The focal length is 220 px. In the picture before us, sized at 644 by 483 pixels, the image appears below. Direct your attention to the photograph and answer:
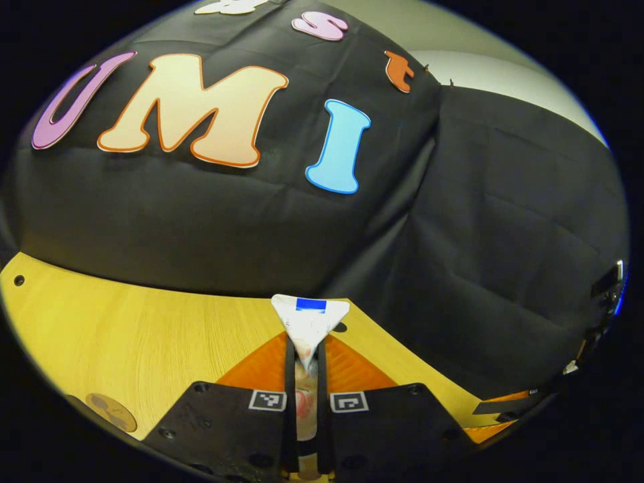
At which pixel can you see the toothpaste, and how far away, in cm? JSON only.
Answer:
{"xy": [310, 320], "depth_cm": 13.5}

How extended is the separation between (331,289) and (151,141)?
2.168 feet

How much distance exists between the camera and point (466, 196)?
0.562 m

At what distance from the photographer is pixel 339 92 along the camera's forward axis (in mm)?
406

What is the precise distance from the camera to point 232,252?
1.482ft

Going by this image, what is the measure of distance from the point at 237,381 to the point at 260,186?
415 millimetres

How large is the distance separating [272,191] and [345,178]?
0.194 meters

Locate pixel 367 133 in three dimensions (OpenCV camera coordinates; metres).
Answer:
(0.123, -0.323, 0.495)

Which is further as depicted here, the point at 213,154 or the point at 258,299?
the point at 258,299

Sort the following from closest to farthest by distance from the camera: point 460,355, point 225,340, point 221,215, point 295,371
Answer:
point 295,371
point 225,340
point 221,215
point 460,355

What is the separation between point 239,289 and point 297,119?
481 mm

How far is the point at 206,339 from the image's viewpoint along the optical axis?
31.0 centimetres

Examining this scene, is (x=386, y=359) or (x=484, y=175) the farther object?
(x=484, y=175)

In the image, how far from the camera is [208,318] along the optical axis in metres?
0.372

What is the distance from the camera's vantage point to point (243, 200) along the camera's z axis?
41.8 cm

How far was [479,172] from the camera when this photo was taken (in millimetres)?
535

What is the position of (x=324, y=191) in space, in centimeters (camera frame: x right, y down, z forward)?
(0.6, -13.7, 50.7)

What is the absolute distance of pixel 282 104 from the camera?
36.3cm
